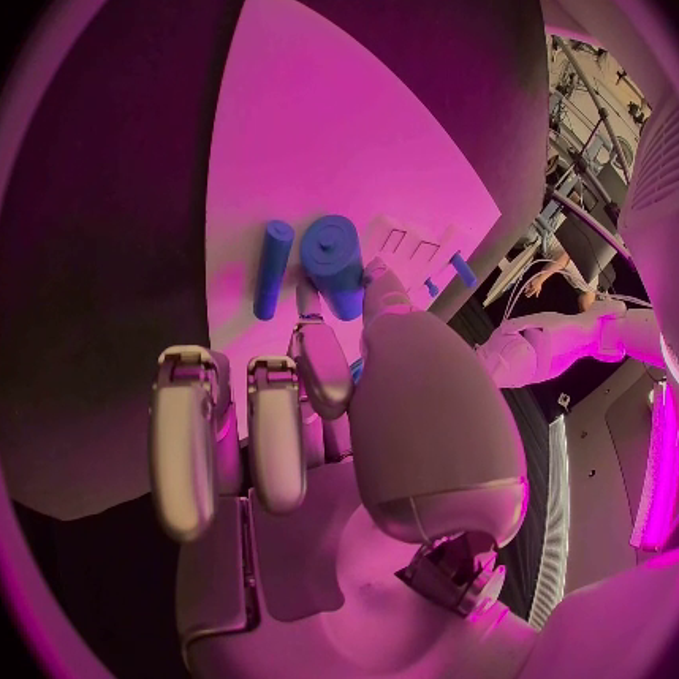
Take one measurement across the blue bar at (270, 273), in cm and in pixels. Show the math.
Physical size ≈ 4.9 cm
Endpoints: (261, 318), (281, 222)
Size in pixels = √((281 - 261)² + (318 - 222)²) = 98 px
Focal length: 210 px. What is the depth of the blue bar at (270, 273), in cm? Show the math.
Distance = focal length × physical size / size in pixels = 210 × 4.9 / 98 = 10.5 cm
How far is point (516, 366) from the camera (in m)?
0.335
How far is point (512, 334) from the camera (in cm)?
35.7
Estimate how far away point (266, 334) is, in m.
0.160
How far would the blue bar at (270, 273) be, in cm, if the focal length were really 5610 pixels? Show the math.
Distance = focal length × physical size / size in pixels = 5610 × 4.9 / 98 = 280.5 cm
